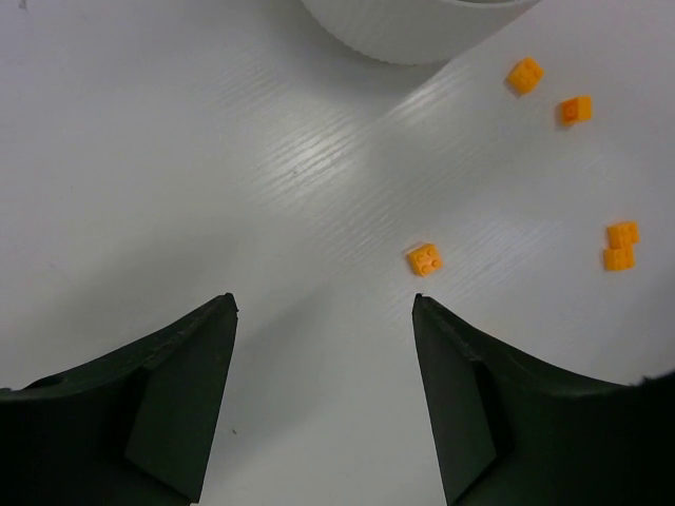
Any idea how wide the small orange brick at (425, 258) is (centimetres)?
1.9 centimetres
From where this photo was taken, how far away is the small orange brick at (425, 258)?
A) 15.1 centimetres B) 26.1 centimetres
B) 26.1 centimetres
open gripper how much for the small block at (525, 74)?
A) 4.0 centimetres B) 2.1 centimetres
B) 2.1 centimetres
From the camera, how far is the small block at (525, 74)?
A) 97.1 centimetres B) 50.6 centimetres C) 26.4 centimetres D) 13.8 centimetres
C) 26.4 centimetres
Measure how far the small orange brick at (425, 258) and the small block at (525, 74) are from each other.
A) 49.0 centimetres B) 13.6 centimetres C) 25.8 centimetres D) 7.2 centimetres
B) 13.6 centimetres
